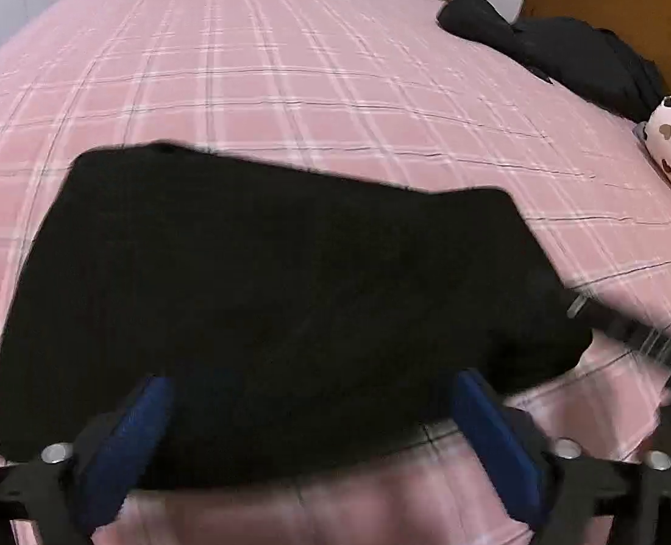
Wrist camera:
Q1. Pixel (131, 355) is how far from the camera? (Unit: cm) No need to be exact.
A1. 18

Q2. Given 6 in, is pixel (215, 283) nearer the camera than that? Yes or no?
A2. no

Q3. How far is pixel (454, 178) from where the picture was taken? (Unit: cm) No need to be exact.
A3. 36

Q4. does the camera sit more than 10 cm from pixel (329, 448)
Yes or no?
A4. yes

